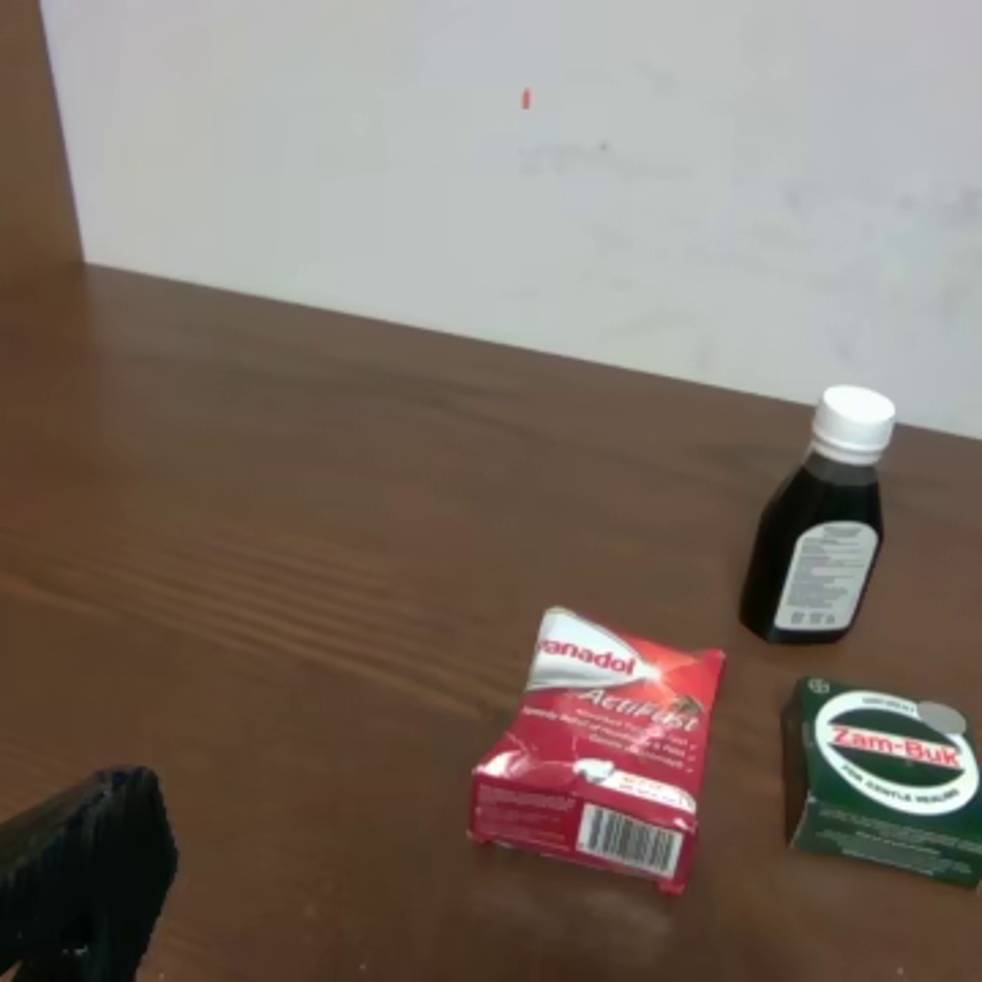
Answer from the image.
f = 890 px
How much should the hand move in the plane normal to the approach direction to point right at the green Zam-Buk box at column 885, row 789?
Move 0.103 m right and 0.141 m down.
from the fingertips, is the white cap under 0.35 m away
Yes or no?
Yes
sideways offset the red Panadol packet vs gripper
Estimate: 0.007 m right.
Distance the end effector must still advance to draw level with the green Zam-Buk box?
Roughly 0.145 m ahead of the tips.
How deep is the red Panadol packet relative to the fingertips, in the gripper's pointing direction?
Approximately 0.131 m.
